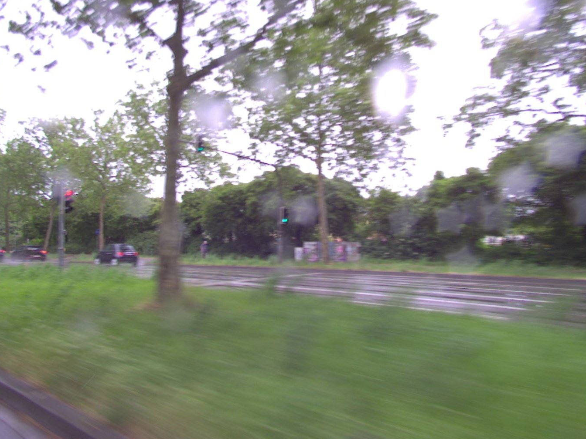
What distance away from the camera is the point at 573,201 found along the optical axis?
21889 mm

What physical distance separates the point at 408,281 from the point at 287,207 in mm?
9663

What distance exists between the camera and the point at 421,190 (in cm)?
2790

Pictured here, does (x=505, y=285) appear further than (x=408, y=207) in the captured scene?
No

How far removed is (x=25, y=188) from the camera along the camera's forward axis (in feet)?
135

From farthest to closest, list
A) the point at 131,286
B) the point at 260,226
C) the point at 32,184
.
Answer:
1. the point at 32,184
2. the point at 260,226
3. the point at 131,286

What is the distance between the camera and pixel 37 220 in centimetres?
5147

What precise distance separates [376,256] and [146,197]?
2336 centimetres

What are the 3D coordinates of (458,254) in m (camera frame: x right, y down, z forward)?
(9.31, 1.97, 24.62)

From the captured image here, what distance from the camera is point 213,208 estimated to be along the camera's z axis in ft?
107

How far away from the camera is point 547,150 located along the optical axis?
69.8 ft

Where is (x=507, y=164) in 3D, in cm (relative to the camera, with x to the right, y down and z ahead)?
(974, -243, 1991)

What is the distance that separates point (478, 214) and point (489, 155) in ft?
15.7

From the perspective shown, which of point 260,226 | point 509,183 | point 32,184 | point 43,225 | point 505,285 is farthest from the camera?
point 43,225

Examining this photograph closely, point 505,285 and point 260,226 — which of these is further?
point 260,226

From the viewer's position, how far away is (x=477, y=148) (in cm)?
1872

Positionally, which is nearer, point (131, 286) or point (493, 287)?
point (131, 286)

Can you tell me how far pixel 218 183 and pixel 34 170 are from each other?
20262 millimetres

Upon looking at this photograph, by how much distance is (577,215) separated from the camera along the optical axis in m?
20.1

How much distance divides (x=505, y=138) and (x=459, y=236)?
7.89 metres

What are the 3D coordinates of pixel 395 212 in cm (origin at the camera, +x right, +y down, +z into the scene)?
(706, -46, 3019)

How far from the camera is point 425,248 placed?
25548 mm

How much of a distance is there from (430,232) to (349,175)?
10165mm
